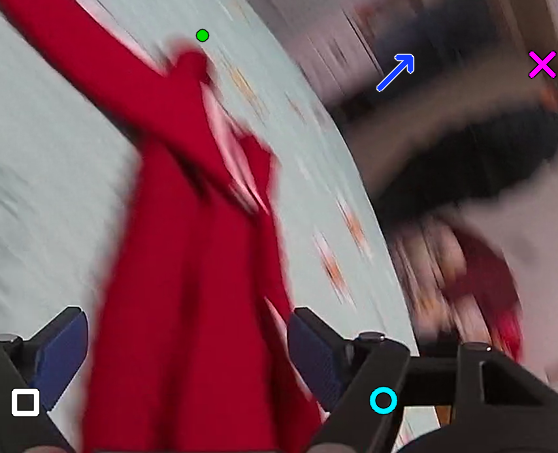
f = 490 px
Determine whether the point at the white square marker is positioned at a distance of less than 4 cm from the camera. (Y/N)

N

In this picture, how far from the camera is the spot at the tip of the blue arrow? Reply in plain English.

I'd say 299.0 cm.

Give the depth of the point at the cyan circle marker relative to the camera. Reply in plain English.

7.7 cm.

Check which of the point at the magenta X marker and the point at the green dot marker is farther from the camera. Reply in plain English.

the point at the magenta X marker

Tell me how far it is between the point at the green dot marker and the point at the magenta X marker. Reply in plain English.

That's roughly 309.0 cm.

